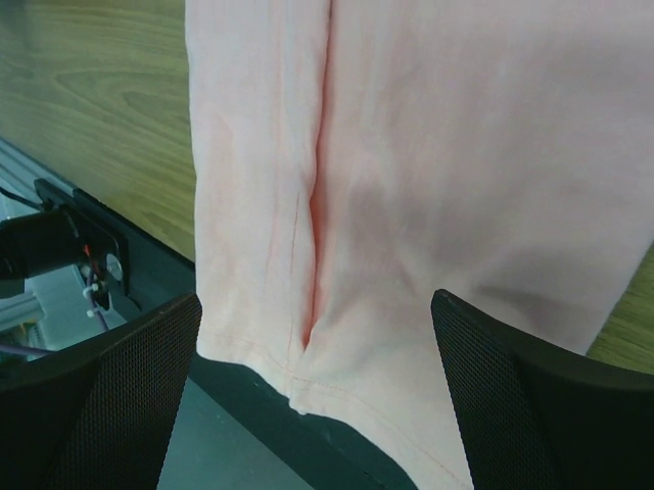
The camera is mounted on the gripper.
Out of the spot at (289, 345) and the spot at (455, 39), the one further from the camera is the spot at (289, 345).
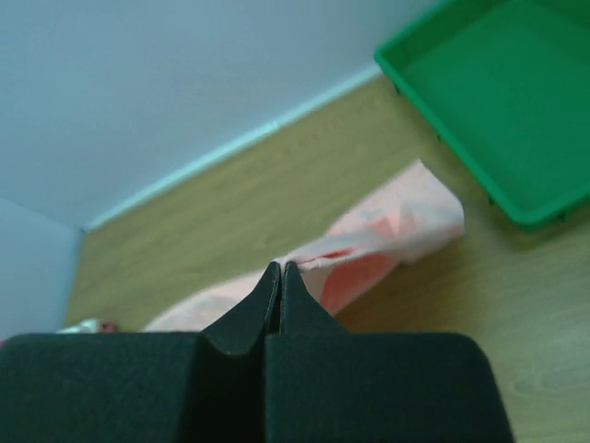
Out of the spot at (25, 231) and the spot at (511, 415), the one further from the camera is the spot at (25, 231).
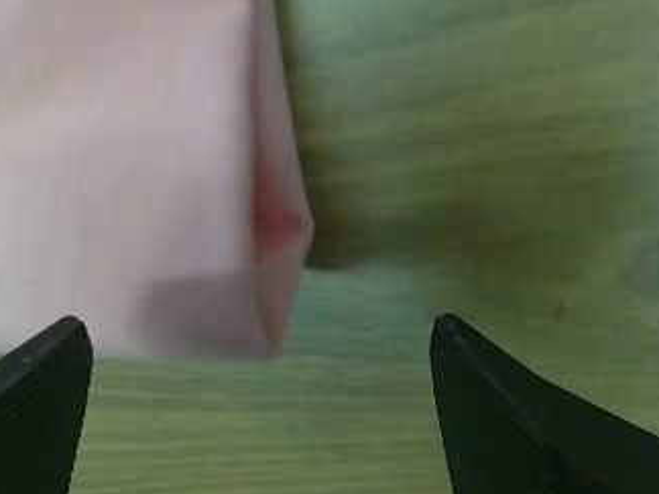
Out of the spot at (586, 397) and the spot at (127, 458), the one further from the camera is the spot at (127, 458).
